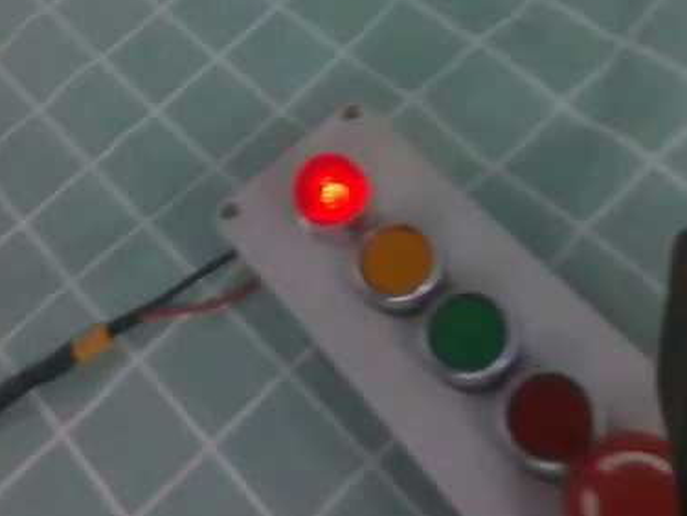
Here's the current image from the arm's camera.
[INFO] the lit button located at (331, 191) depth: 38 centimeters
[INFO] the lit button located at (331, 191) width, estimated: 3 centimeters
